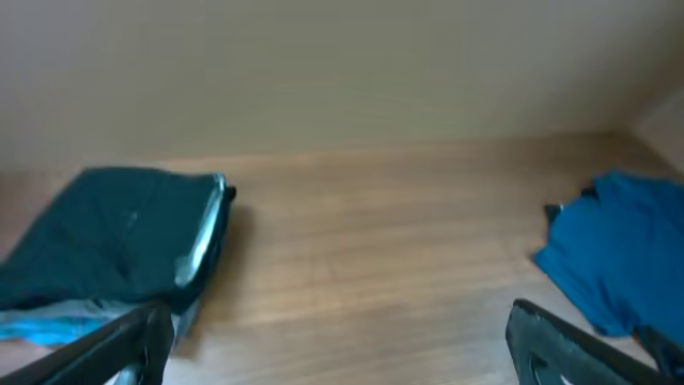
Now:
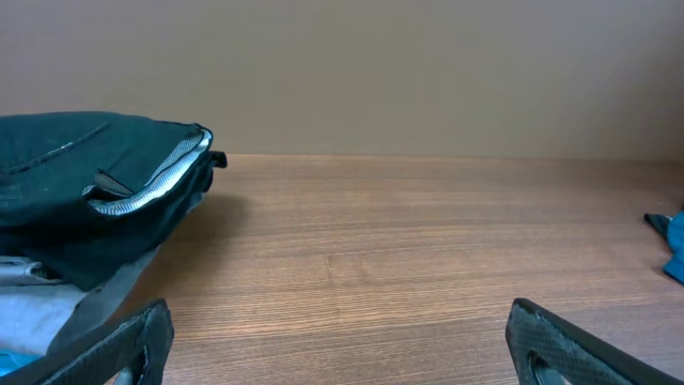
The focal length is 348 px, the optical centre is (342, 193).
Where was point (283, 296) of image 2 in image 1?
[284, 294]
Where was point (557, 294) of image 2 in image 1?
[456, 282]
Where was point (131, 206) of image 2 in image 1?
[194, 269]
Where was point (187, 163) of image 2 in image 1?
[214, 213]
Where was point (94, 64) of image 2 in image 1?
[119, 106]
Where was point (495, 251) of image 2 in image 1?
[425, 248]
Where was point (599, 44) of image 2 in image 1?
[545, 54]
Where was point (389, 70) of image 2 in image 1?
[360, 89]
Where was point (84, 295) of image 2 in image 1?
[179, 318]
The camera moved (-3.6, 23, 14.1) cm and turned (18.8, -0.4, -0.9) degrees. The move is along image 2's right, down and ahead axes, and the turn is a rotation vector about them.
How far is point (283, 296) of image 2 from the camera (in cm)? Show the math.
Match in image 1: (284, 294)
Lens distortion: small
Corrected for the turn = (284, 294) rotated by (-18.8, 0.4, 0.9) degrees = (274, 435)
Shift in y = 435 - 296 = 139 px
Pixels from centre = 435 - 193 = 242 px
Depth = (focal length · move down - pixels from centre · move ahead) / shift = (348 · 23 - 242 · 14.1) / 139 = (8004 - 3412.2) / 139 = 4591.8 / 139 = 33.0 cm
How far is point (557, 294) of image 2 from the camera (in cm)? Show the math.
Match in image 1: (456, 282)
Lens distortion: small
Corrected for the turn = (456, 282) rotated by (-18.8, 0.4, 0.9) degrees = (474, 423)
Shift in y = 423 - 294 = 129 px
Pixels from centre = 423 - 193 = 230 px
Depth = (focal length · move down - pixels from centre · move ahead) / shift = (348 · 23 - 230 · 14.1) / 129 = (8004 - 3243) / 129 = 4761 / 129 = 36.9 cm
